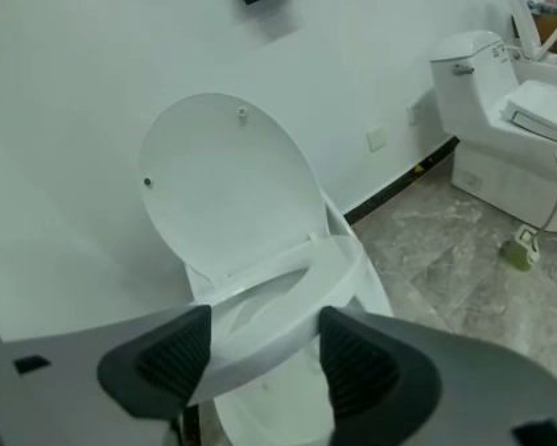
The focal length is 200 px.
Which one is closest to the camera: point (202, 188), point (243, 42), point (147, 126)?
point (202, 188)

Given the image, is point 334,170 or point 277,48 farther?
point 334,170

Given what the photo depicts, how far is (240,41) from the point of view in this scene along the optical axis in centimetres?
45.7

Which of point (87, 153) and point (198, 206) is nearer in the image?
point (198, 206)

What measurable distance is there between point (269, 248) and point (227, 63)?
0.558 meters

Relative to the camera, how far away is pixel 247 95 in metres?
0.555

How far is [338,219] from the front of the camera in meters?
0.403

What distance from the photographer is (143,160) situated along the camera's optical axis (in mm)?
347

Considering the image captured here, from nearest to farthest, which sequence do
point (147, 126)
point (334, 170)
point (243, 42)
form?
point (243, 42)
point (147, 126)
point (334, 170)

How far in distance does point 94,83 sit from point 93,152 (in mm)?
230

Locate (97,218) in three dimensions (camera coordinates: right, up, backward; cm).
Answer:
(-71.8, 0.6, -61.3)

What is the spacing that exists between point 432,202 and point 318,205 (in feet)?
2.513

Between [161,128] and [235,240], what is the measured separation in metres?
0.286

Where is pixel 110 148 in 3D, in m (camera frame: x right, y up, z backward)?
(-0.561, 0.243, -0.506)

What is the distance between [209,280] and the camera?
487 millimetres

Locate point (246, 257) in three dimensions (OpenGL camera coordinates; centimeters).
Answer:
(-7.6, -8.4, -46.5)

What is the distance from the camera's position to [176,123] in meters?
0.323

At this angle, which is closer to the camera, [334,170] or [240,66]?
[240,66]

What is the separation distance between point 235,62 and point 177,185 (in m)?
0.435

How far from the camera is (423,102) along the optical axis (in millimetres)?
716

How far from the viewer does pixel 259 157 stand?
362 mm

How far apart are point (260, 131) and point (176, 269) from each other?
0.779m

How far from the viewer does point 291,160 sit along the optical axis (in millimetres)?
358
